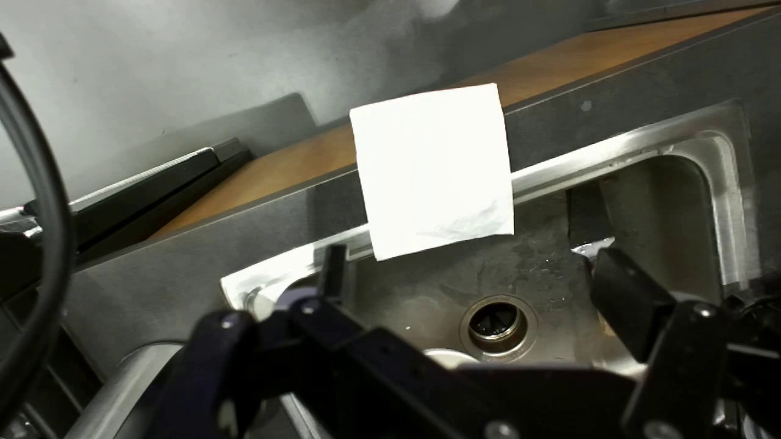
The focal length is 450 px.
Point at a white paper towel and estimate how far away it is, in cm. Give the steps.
Pixel: (432, 171)
Endpoints: (421, 93), (450, 244)
Size in pixels = √((450 − 421)² + (244 − 93)²) = 154 px
Real size ≈ 15.1 cm
Distance from the camera = focal length × real size / size in pixels = 450 × 15.1 / 154 = 44.1 cm
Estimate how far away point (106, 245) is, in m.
0.590
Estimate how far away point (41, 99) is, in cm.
118.8
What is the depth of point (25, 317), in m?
0.456
